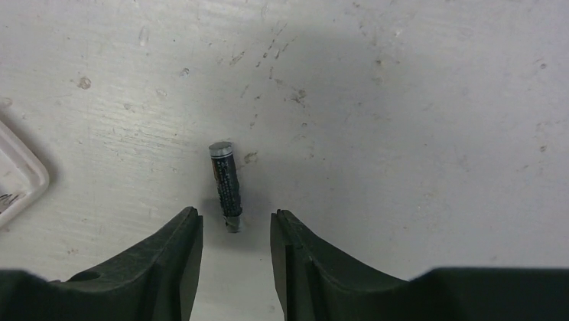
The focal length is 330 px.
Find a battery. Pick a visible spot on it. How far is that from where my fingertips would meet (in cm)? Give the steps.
Where the fingertips would meet: at (235, 213), depth: about 14.9 cm
Battery: at (221, 150), depth: about 14.5 cm
Forward = object depth - fingertip depth = 14.5 - 14.9 = -0.4 cm
Right of the fingertips: about -0.6 cm
Down from the fingertips: about -2.8 cm
Distance = sqrt(forward^2 + right^2 + down^2) = sqrt((-0.4)^2 + (-0.6)^2 + (-2.8)^2) = 2.9 cm
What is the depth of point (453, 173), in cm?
15.2
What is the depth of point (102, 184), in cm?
15.7
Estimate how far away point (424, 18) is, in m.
0.129
